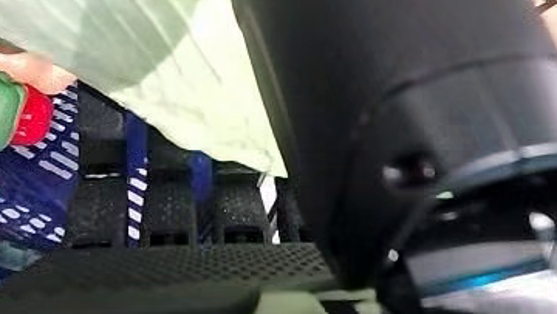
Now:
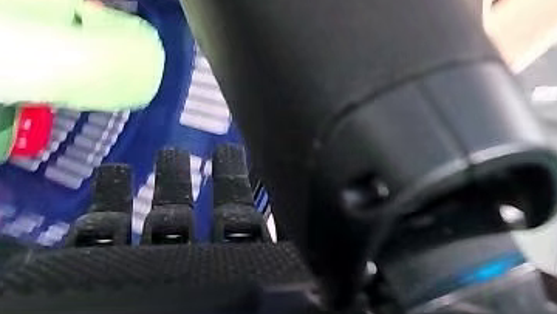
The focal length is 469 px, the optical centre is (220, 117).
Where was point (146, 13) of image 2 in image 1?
hidden
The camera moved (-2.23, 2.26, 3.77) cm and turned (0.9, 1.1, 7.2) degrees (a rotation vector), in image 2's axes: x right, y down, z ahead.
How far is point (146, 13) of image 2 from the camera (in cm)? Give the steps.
In image 1: hidden, so can't triangulate
Estimated depth: about 46.4 cm
